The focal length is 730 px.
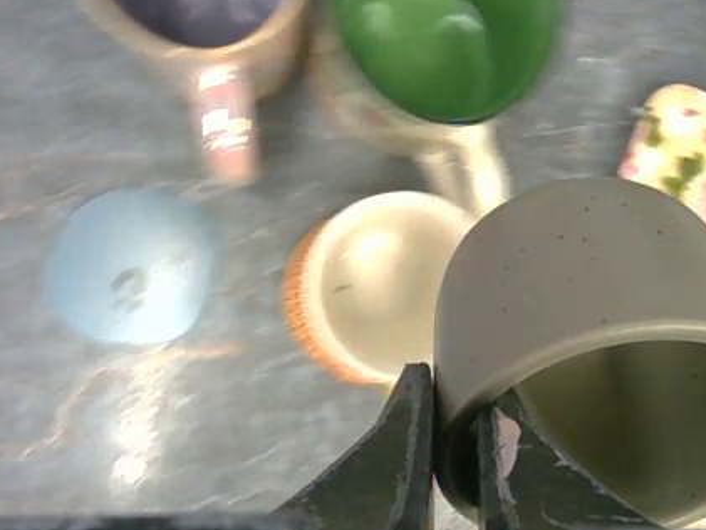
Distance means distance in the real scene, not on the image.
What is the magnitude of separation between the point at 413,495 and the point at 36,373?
1.194 ft

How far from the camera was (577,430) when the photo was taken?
6.28 inches

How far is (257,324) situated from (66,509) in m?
0.139

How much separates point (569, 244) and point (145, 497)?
0.346 metres

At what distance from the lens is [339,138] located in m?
0.413

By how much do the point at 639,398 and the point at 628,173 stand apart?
0.294 meters

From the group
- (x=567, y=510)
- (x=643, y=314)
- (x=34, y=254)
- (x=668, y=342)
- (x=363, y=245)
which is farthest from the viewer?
(x=34, y=254)

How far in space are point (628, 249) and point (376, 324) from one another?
0.655ft

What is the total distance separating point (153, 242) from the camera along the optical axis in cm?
40.7

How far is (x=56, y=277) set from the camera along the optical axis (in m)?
0.404

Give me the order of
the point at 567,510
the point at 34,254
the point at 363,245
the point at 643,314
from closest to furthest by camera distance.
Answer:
the point at 567,510 → the point at 643,314 → the point at 363,245 → the point at 34,254

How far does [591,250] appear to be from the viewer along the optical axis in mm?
123

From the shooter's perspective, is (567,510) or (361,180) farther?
(361,180)

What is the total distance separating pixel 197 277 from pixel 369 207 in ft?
0.459

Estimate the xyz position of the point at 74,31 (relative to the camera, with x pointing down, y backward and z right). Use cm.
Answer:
(-12.0, -40.2, -14.1)

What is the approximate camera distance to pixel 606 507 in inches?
2.92

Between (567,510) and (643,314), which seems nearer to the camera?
(567,510)

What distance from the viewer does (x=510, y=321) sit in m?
0.120

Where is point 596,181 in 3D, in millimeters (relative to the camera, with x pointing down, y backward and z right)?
(-17, -140, 49)

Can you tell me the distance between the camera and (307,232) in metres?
0.412

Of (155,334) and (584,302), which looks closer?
(584,302)

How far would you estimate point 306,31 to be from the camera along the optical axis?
0.388m

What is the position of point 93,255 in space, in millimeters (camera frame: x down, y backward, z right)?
(-4, -405, -134)
